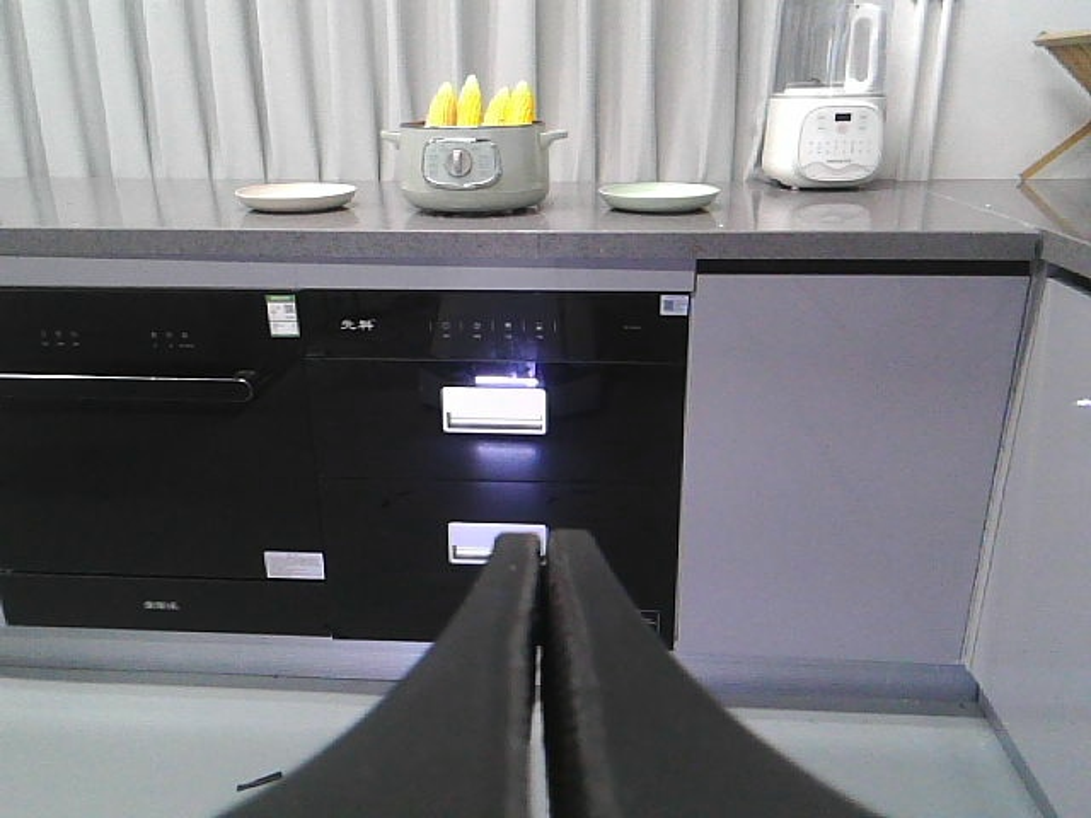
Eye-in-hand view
Hey, can you tell me if the pot at pixel (490,169) is narrower than 6.1 cm?
A) No
B) Yes
-> A
Is the pot at pixel (490,169) to the left or right of the cream plate at pixel (285,196) in the image?
A) right
B) left
-> A
State whether the blender lies to the right or left of the pot at pixel (490,169) as seen in the image.
A) left
B) right
-> B
